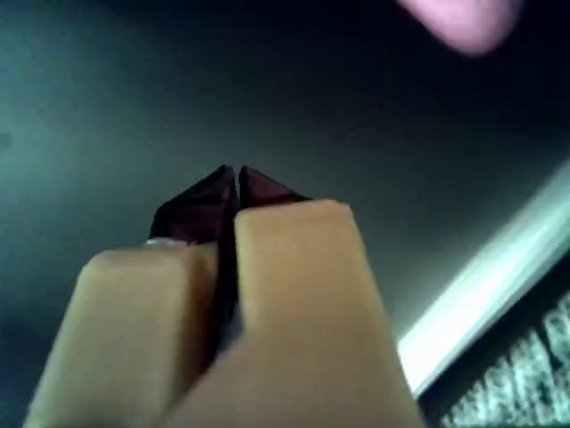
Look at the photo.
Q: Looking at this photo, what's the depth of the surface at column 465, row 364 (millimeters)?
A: About 472 millimeters.
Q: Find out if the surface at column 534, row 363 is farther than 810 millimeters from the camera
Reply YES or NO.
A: NO.
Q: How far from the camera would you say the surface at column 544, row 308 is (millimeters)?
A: About 427 millimeters.
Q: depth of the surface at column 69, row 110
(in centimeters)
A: About 20.9 centimeters.
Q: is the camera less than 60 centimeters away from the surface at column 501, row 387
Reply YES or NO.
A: YES.
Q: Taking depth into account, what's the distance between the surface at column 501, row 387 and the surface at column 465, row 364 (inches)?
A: About 1.6 inches.
